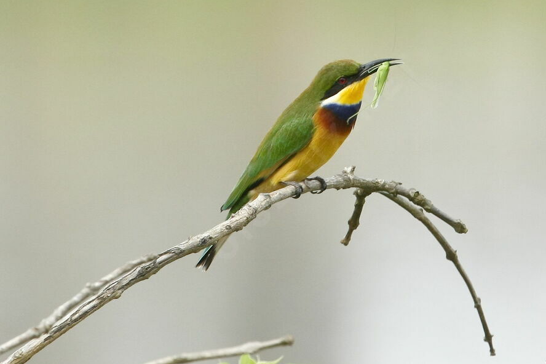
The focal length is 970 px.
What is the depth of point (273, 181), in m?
0.623
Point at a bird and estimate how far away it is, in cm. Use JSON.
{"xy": [302, 136], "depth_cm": 61.7}
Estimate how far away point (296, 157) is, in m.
0.621
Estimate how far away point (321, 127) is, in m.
0.613
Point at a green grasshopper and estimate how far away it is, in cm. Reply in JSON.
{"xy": [379, 82], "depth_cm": 52.4}
